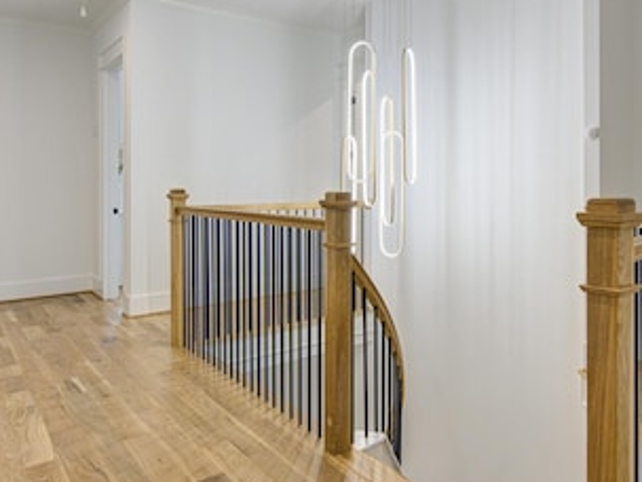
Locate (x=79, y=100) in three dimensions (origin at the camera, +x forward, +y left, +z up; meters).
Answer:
(5.81, 2.37, 1.45)

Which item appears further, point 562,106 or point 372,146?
point 372,146

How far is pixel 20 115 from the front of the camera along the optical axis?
18.3 feet

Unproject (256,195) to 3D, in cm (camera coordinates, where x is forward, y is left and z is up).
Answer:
(557, 59, 48)

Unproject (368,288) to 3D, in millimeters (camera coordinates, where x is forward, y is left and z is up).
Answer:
(3192, -296, -255)

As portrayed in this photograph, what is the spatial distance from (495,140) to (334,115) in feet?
7.68

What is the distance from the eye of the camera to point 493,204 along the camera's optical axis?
409 centimetres

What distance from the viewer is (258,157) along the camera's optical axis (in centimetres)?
554

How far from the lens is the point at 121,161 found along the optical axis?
547 cm

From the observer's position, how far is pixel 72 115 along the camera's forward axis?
5796 millimetres

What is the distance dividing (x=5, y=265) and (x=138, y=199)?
1700 mm

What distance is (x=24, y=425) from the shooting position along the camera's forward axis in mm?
2898

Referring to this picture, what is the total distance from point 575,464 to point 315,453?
1830 millimetres

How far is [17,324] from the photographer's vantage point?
4822 millimetres

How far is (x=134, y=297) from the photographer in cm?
495

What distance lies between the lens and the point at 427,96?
474 cm

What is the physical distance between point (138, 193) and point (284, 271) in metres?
2.22

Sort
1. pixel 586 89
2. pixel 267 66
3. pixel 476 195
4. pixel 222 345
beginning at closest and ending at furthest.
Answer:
pixel 586 89 → pixel 222 345 → pixel 476 195 → pixel 267 66

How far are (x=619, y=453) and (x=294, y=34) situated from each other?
16.9 feet

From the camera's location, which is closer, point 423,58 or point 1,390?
point 1,390

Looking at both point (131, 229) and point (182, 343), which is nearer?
point (182, 343)

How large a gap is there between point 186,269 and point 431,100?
2459mm

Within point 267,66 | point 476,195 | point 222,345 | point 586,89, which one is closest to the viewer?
point 586,89
